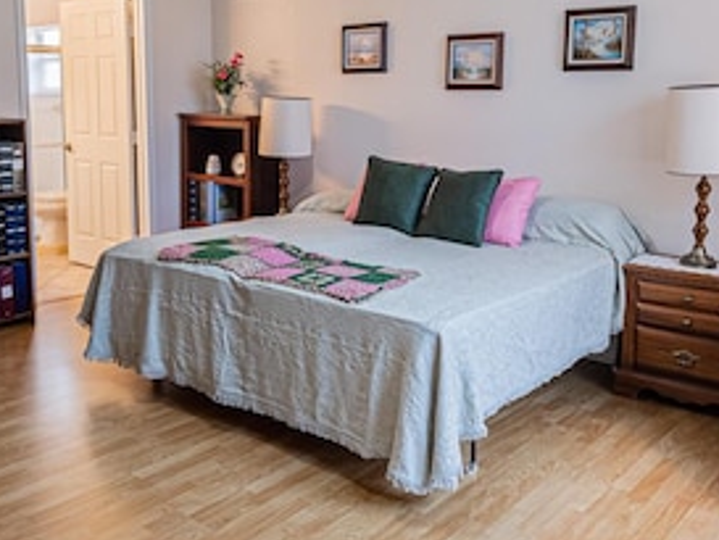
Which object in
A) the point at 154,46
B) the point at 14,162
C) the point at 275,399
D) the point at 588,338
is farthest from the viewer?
the point at 154,46

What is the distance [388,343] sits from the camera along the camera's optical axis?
105 inches

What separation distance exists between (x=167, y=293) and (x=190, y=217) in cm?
224

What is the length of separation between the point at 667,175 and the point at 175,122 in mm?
3303

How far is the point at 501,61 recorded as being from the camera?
4.25m

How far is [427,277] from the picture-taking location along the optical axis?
3.17 metres

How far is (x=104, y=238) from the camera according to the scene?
232 inches

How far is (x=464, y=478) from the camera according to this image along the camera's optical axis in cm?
297

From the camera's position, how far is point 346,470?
119 inches

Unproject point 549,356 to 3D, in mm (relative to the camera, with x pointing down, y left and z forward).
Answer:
(326, -737, 3255)

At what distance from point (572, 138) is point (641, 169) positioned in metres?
0.38

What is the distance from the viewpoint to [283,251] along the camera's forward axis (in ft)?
11.4

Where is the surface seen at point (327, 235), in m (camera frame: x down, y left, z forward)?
(-0.18, 0.17, 3.91)

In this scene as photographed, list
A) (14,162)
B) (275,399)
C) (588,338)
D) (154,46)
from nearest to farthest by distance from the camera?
(275,399), (588,338), (14,162), (154,46)

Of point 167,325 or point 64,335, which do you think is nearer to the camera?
point 167,325

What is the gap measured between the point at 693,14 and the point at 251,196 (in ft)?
9.28

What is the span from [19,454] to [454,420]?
1657 millimetres

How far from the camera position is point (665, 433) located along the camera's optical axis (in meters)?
3.45

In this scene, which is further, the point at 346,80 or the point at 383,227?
the point at 346,80

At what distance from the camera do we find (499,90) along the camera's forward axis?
4.32m

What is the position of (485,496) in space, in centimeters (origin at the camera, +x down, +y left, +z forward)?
(77, -42, 289)

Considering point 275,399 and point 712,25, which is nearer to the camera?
point 275,399

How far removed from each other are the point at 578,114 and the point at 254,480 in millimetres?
2462
